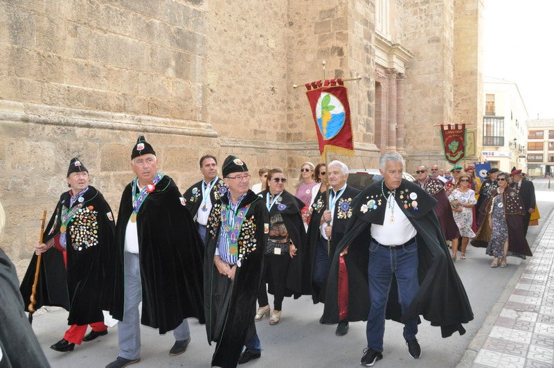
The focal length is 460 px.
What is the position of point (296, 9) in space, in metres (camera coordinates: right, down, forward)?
(0.56, -4.93, 13.02)

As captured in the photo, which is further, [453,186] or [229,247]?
[453,186]

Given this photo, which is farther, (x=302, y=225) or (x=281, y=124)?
(x=281, y=124)

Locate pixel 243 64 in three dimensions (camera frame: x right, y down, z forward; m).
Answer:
(-0.87, -3.09, 11.90)

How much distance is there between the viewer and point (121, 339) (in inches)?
150

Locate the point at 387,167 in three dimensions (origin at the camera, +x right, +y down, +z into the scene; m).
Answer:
(0.96, -0.14, 4.01)

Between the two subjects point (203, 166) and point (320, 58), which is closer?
point (203, 166)

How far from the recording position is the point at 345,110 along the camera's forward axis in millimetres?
5715

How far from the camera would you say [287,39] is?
13.1 m

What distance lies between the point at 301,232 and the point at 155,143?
2724 mm

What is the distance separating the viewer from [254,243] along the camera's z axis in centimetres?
369

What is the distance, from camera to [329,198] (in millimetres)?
5078

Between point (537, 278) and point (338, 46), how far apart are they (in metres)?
7.65

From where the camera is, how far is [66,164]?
5.73m

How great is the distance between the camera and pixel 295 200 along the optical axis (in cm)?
529

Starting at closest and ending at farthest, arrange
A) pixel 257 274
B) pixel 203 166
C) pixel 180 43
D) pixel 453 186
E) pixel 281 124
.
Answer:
pixel 257 274 < pixel 203 166 < pixel 180 43 < pixel 453 186 < pixel 281 124

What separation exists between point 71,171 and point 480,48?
25.1 m

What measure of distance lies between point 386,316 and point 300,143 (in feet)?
29.6

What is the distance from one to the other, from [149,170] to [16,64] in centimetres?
268

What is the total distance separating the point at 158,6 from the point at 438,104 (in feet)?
53.2

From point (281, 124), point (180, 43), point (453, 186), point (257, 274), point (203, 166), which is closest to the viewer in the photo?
point (257, 274)

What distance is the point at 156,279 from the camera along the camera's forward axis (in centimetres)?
384

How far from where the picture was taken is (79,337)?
423 centimetres
